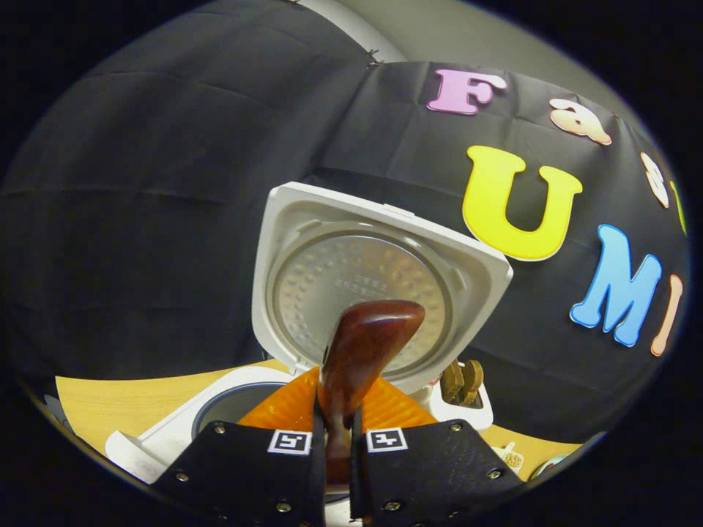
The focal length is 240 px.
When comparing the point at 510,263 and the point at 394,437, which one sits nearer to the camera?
the point at 394,437

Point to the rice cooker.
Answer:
(242, 402)

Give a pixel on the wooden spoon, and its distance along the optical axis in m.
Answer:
[363,344], 0.076 m

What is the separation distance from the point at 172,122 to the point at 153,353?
1.109 meters

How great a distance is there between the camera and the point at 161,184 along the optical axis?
1.852ft

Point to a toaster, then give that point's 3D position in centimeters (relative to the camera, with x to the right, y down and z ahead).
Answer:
(462, 399), at (17.1, 22.7, 26.7)

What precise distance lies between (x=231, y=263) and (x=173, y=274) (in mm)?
292

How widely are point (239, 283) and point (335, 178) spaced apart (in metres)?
0.488

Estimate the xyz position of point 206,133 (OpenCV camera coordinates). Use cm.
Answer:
(-51.1, -54.3, 60.5)

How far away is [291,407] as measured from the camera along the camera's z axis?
0.288 ft

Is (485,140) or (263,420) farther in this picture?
(485,140)

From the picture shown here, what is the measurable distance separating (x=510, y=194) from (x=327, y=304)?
572 mm

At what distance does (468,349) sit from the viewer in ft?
1.724

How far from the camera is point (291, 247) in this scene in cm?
19.9

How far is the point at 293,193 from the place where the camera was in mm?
179

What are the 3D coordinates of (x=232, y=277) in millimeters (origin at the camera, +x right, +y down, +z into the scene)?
(-389, 49, 699)

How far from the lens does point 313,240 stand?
0.195 metres

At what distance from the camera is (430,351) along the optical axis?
0.207 meters

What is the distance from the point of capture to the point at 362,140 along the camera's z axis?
0.659 meters

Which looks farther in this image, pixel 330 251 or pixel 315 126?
pixel 315 126
